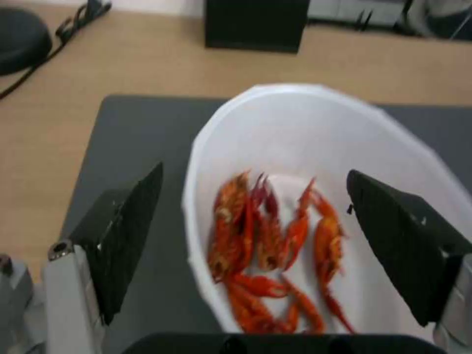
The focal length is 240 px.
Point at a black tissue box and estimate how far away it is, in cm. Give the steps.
Location: (261, 25)
Edge pixels: (205, 26), (304, 26)
Size in pixels = 304 - 205 = 99 px
Real size ≈ 19.9 cm
Distance = focal length * real size / size in pixels = 240 * 19.9 / 99 = 48.2 cm
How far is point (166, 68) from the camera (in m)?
0.429
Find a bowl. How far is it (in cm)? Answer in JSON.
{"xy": [294, 133], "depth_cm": 27.2}
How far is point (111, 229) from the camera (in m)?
0.085
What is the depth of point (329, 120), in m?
0.263
